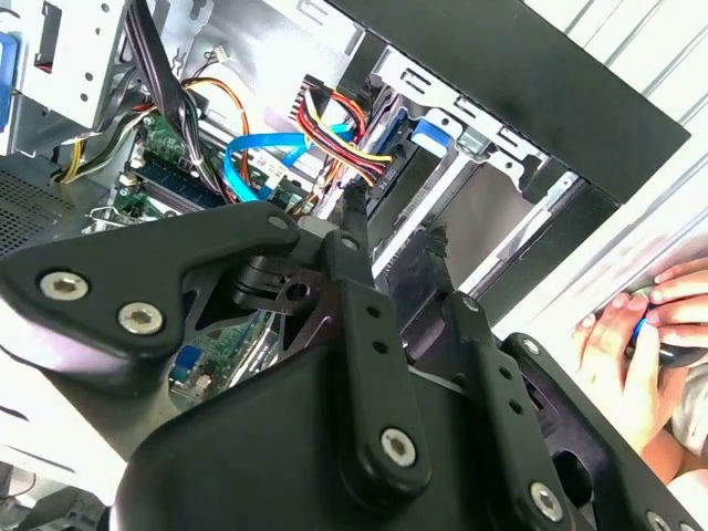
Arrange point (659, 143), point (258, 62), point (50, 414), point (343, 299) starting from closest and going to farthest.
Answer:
point (50, 414), point (343, 299), point (659, 143), point (258, 62)

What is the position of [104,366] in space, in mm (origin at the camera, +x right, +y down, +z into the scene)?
(-36, 15, 63)

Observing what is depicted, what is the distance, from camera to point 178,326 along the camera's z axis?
2.72 inches

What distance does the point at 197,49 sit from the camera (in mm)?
322

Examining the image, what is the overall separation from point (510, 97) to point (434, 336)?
0.10m

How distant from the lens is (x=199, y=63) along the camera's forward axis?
32.5 cm

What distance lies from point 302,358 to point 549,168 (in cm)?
15.3

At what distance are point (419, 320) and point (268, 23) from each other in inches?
11.00

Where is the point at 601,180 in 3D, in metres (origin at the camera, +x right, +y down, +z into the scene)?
(0.104, -0.035, 0.183)

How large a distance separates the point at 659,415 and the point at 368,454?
47.1 centimetres

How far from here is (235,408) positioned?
0.210ft

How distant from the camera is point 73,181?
1.232 ft

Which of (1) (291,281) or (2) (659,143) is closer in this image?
(1) (291,281)

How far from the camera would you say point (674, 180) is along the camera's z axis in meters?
0.35

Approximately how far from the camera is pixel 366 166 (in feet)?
0.67

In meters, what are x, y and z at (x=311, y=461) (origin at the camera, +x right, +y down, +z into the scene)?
(-0.006, 0.028, 0.062)

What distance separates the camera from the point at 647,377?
0.38 metres

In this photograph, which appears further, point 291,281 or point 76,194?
point 76,194

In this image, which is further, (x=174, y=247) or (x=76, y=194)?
(x=76, y=194)

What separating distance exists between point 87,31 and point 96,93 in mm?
25

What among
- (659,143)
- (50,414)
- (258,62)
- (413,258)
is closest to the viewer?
(50,414)

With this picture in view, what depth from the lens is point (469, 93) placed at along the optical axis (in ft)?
0.55

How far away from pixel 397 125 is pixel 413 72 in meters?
0.04
